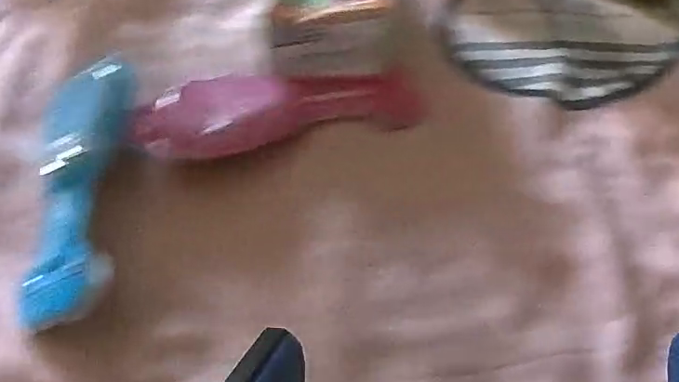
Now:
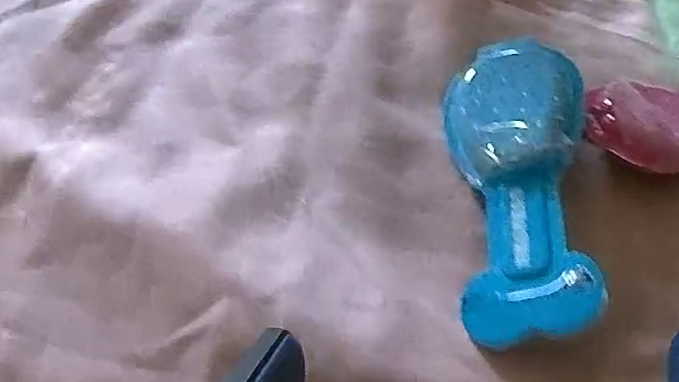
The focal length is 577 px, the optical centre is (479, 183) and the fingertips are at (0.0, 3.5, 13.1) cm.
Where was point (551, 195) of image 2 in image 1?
[81, 196]
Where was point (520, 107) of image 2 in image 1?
[74, 121]
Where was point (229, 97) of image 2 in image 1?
out of view
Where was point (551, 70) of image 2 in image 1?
[105, 83]
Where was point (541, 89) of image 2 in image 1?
[92, 102]
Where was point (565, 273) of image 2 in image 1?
[68, 264]
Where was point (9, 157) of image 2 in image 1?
out of view
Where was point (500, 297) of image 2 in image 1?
[27, 288]
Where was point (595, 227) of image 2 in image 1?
[144, 220]
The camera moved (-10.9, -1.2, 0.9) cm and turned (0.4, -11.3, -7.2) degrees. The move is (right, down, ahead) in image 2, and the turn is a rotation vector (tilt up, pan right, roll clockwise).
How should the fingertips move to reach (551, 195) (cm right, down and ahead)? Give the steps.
In image 1: (81, 196)
Lens distortion: too large to triangulate
Depth ~ 15.6 cm
Right of the camera = (x - centre x) * depth / focal length = (551 - 479) * 15.6 / 577 = 1.9 cm
Down from the camera = (y - centre y) * depth / focal length = (195 - 183) * 15.6 / 577 = 0.3 cm
From the fingertips = (right, down, depth) - fingertips = (1.9, 0.3, 15.6) - (0.0, 3.5, 13.1) = (1.9, -3.2, 2.5) cm
If I closed now, would that point be between the fingertips? no
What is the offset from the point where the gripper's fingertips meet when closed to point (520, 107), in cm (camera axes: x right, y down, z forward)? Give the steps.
In image 1: (74, 121)
Lens distortion: too large to triangulate
Depth ~ 17.1 cm
Right of the camera = (x - centre x) * depth / focal length = (520 - 479) * 17.1 / 577 = 1.2 cm
Down from the camera = (y - centre y) * depth / focal length = (107 - 183) * 17.1 / 577 = -2.3 cm
From the fingertips = (right, down, depth) - fingertips = (1.2, -2.3, 17.1) - (0.0, 3.5, 13.1) = (1.2, -5.8, 4.0) cm
If I closed now, would that point be between the fingertips? no
